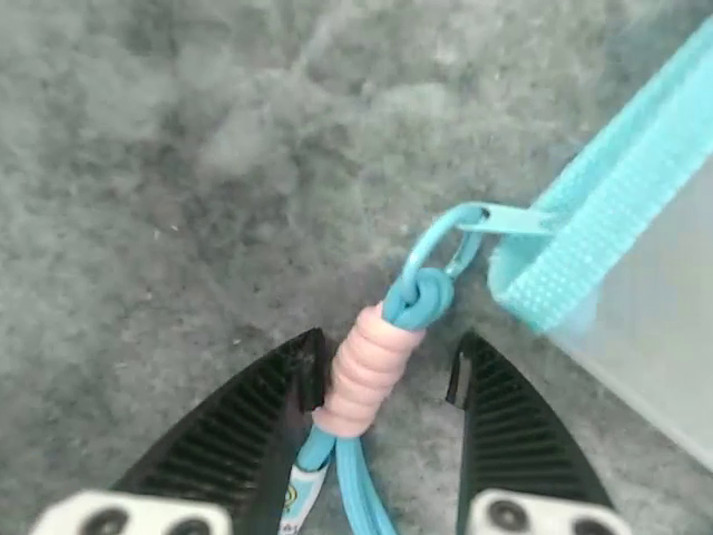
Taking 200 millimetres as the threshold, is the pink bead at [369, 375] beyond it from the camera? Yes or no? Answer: No
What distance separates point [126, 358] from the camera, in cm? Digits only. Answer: 13.8
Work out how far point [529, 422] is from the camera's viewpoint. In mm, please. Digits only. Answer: 98
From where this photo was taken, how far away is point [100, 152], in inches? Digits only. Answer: 4.7
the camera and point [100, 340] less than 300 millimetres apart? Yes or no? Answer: Yes
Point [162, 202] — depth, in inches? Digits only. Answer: 4.9
